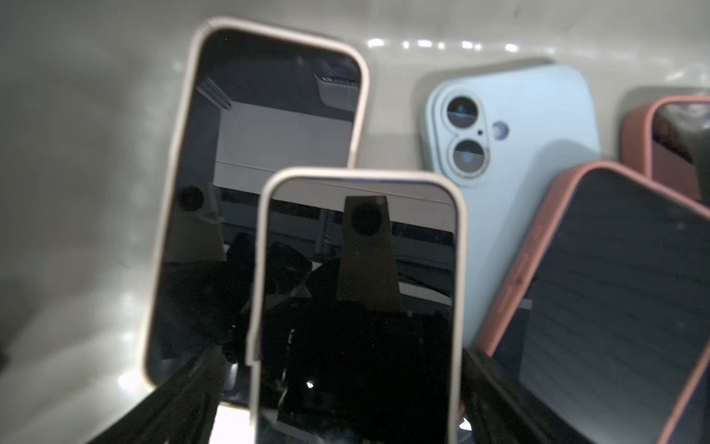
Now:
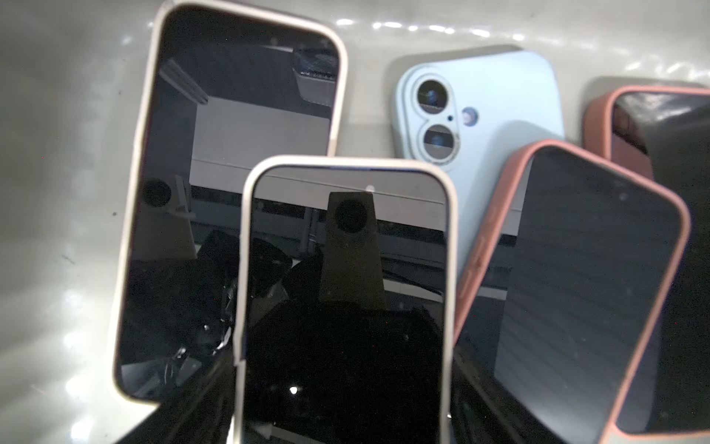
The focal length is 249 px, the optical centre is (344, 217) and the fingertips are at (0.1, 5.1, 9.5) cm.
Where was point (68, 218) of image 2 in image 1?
[124, 227]
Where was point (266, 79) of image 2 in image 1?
[289, 86]
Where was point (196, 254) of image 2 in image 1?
[225, 255]
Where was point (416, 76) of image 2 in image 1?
[446, 92]
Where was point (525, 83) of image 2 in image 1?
[558, 97]
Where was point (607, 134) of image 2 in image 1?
[648, 146]
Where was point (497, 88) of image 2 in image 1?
[529, 103]
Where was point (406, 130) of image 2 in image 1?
[435, 144]
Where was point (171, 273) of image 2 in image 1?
[203, 275]
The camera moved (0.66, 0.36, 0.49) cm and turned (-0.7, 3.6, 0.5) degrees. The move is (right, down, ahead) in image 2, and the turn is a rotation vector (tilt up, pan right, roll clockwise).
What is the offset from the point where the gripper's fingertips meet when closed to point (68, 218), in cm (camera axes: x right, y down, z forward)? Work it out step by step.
In image 1: (124, 227)
Lens distortion: small
Without the rotation = (124, 227) rotated by (0.7, -3.6, -0.5) degrees = (95, 227)
Parallax in x = 95 - 68 = 27 px
Pixels from centre = 95 - 344 = -249 px
Depth = (focal length * move right - pixels from centre * move ahead) / parallax = (249 * 0.66 - (-249) * 0.49) / 27 = (164.34 - (-122.01)) / 27 = 286.35 / 27 = 10.6 cm
Right of the camera = (x - centre x) * depth / focal length = (68 - 344) * 10.6 / 249 = -11.7 cm
Down from the camera = (y - centre y) * depth / focal length = (218 - 217) * 10.6 / 249 = 0.0 cm
Offset = (right, down, depth) - fingertips = (-11.7, 0.0, 10.6) - (0.1, 5.1, 9.5) = (-11.8, -5.1, 1.1) cm
Between the fingers? no
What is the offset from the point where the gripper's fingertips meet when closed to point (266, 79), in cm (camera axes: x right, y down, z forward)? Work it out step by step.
In image 1: (289, 86)
Lens distortion: small
Without the rotation = (289, 86) rotated by (0.7, -3.6, -0.5) degrees = (271, 80)
Parallax in x = 271 - 266 = 5 px, too small to triangulate
Estimated depth: about 10.9 cm
Right of the camera: about -3.4 cm
Down from the camera: about -5.6 cm
Offset = (right, down, depth) - fingertips = (-3.4, -5.6, 10.9) - (0.1, 5.1, 9.5) = (-3.5, -10.7, 1.4) cm
Between the fingers? no
